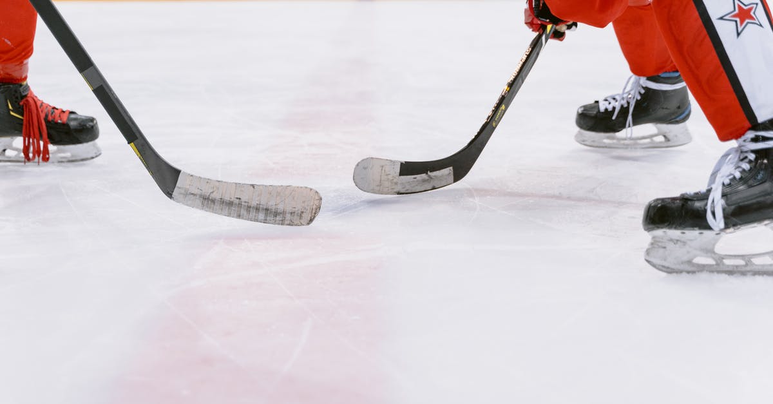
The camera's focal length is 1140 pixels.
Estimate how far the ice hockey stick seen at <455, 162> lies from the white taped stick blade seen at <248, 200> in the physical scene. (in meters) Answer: Taking depth into account, the white taped stick blade seen at <248, 200> and the ice hockey stick seen at <455, 162> are 0.463 meters apart.
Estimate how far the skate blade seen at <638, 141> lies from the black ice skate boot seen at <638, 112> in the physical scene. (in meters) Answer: Taking depth into account, the black ice skate boot seen at <638, 112> and the skate blade seen at <638, 141> are 0.067 meters apart.
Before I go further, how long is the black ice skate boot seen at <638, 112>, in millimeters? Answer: The object referred to as the black ice skate boot seen at <638, 112> is roughly 281 millimeters long.
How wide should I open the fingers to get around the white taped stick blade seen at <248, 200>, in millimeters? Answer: The physical width of the white taped stick blade seen at <248, 200> comes out to 67 millimeters.
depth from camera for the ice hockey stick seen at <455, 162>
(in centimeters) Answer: From where the picture was taken, the ice hockey stick seen at <455, 162> is about 234.0 centimeters away.
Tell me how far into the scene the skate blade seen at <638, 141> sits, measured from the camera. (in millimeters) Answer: From the lens, the skate blade seen at <638, 141> is about 2682 millimeters away.
